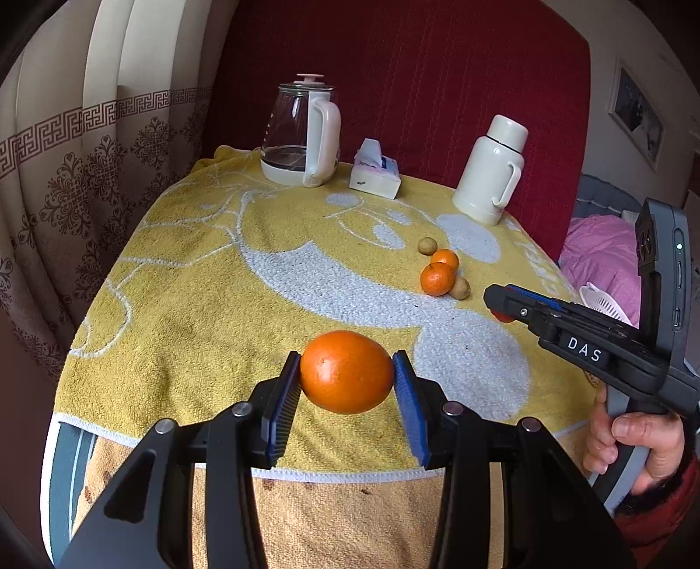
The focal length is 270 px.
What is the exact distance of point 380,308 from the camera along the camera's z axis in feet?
0.90

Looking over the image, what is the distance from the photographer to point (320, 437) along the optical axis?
0.16 meters

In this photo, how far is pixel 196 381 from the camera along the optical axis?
0.17 meters

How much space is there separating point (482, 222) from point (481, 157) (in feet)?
0.47

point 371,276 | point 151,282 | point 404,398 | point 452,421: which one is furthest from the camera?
point 371,276

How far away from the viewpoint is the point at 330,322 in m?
0.25

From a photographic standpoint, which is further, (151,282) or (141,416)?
(151,282)

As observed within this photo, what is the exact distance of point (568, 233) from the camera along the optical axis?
116.4 centimetres

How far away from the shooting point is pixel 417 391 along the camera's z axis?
0.09 metres

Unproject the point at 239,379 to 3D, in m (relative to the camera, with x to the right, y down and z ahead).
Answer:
(-0.079, 0.066, 0.178)

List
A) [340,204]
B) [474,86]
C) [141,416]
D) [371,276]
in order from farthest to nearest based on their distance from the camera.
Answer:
1. [474,86]
2. [340,204]
3. [371,276]
4. [141,416]

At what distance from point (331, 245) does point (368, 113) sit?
78.4cm

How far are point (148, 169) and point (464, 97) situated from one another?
112.2cm

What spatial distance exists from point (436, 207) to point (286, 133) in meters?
0.33

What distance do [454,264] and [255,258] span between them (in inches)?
9.42

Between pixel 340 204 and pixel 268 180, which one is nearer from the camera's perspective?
pixel 340 204

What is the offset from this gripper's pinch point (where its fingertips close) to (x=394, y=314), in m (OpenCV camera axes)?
(0.048, -0.009, 0.141)

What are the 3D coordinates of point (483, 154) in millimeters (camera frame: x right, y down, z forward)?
(284, -280, 460)

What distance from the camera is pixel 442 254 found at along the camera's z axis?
32.1 cm

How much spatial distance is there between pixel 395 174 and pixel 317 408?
16.96 inches

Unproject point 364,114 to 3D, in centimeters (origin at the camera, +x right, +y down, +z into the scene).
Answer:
(6.5, -63.9, 84.2)

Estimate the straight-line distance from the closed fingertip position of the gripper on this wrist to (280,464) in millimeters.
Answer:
90

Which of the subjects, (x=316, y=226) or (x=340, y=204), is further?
(x=340, y=204)

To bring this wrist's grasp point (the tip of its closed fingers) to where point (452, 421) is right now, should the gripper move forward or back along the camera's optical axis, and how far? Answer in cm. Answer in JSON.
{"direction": "back", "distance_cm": 6.2}

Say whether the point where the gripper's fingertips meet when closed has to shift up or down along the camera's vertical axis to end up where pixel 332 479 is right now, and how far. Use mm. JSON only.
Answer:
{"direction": "down", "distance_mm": 89}

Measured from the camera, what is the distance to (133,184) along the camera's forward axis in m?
0.50

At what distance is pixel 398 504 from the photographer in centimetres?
13.6
